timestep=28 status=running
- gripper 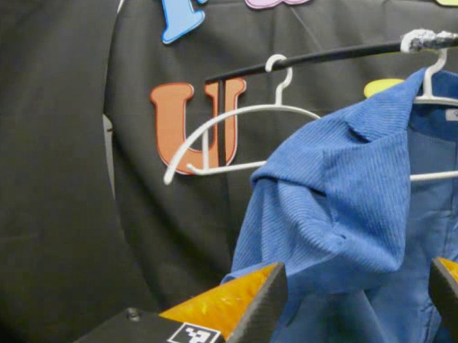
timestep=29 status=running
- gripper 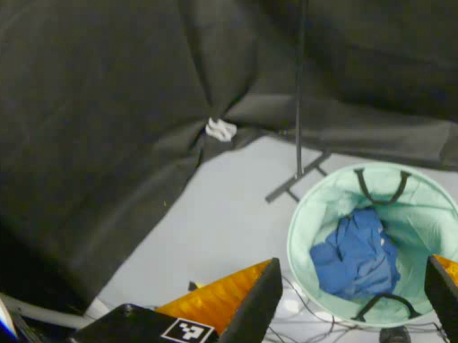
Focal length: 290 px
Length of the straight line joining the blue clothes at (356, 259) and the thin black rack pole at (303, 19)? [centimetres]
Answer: 62.9cm
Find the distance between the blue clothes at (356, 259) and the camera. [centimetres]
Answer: 62.3cm
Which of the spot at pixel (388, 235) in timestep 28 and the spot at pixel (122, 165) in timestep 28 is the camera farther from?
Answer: the spot at pixel (122, 165) in timestep 28
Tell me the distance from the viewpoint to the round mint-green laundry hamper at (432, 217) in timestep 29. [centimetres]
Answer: 45.8cm
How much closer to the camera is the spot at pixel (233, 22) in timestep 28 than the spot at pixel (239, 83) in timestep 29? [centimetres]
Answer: 23.0cm
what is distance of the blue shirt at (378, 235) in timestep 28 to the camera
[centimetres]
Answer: 22.0cm
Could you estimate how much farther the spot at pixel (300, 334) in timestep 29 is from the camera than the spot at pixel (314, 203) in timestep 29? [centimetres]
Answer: 13.3cm
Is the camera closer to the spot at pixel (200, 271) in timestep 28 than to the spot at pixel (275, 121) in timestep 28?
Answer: no
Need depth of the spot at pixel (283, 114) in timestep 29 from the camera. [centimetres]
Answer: 99.2cm
